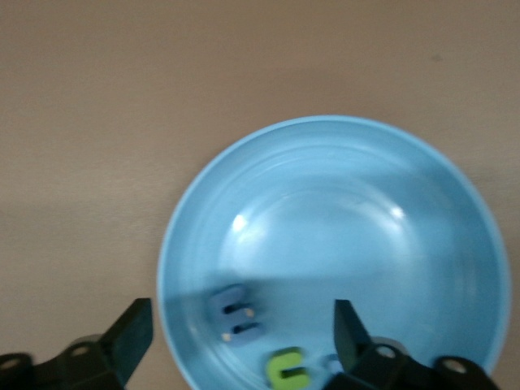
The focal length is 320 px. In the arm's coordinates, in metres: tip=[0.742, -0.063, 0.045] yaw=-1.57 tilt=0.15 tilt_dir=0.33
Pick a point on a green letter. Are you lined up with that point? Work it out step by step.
Green letter: pixel (286, 368)
Spot straight below the gripper: (250, 297)
Offset right in the picture ≈ 0.022 m
Offset up in the picture ≈ -0.043 m
Picture right, in the arm's axes = (cos(yaw), sin(yaw)) = (cos(-1.57), sin(-1.57)) = (0.001, -1.000)
Picture up, in the arm's axes = (-sin(yaw), cos(yaw)) = (1.000, 0.001)
Move = offset right × picture right + offset up × picture up = 0.022 × (0.001, -1.000) + (-0.043) × (1.000, 0.001) = (-0.043, -0.022) m
Goal = tip + move = (0.742, -0.063) + (-0.043, -0.022) = (0.699, -0.085) m
Distance to move = √((-0.043)² + (-0.022)²) = 0.048 m
Lined up (within 0.02 m)? 0.048 ≥ 0.02, so no
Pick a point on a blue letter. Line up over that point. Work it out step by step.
Blue letter: pixel (236, 312)
Spot straight below the gripper: (250, 297)
Offset right in the picture ≈ -0.008 m
Offset up in the picture ≈ -0.007 m
Picture right, in the arm's axes = (cos(yaw), sin(yaw)) = (cos(-1.57), sin(-1.57)) = (0.001, -1.000)
Picture up, in the arm's axes = (-sin(yaw), cos(yaw)) = (1.000, 0.001)
Move = offset right × picture right + offset up × picture up = -0.008 × (0.001, -1.000) + (-0.007) × (1.000, 0.001) = (-0.007, 0.008) m
Goal = tip + move = (0.742, -0.063) + (-0.007, 0.008) = (0.735, -0.055) m
Distance to move = √((-0.007)² + 0.008²) = 0.011 m
Lined up already (within 0.02 m)? 0.011 < 0.02, so yes
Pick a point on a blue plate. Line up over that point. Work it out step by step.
Blue plate: pixel (341, 244)
Spot straight below the gripper: (250, 297)
Offset right in the picture ≈ 0.060 m
Offset up in the picture ≈ 0.033 m
Picture right, in the arm's axes = (cos(yaw), sin(yaw)) = (cos(-1.57), sin(-1.57)) = (0.001, -1.000)
Picture up, in the arm's axes = (-sin(yaw), cos(yaw)) = (1.000, 0.001)
Move = offset right × picture right + offset up × picture up = 0.060 × (0.001, -1.000) + 0.033 × (1.000, 0.001) = (0.033, -0.060) m
Goal = tip + move = (0.742, -0.063) + (0.033, -0.060) = (0.775, -0.123) m
Distance to move = √(0.033² + (-0.060)²) = 0.068 m
Lined up already (within 0.02 m)? 0.068 ≥ 0.02, so no
